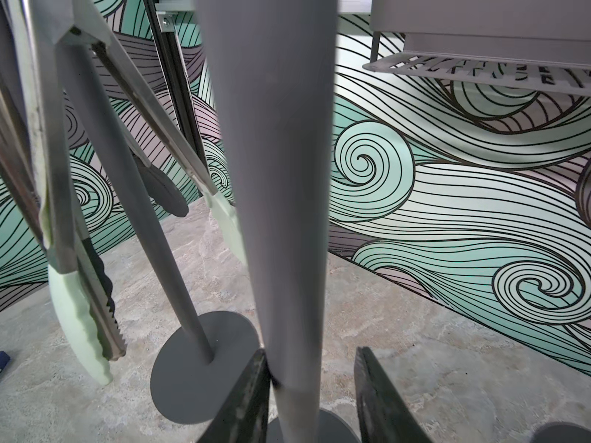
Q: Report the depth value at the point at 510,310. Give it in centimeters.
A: Approx. 36.8 cm.
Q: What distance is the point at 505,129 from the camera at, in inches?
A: Approx. 11.1 in.
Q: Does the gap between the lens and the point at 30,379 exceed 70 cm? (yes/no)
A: No.
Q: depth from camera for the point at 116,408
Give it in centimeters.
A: Approx. 31.5 cm.
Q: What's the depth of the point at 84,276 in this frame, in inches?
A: Approx. 6.2 in.
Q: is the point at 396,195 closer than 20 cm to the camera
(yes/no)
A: No.
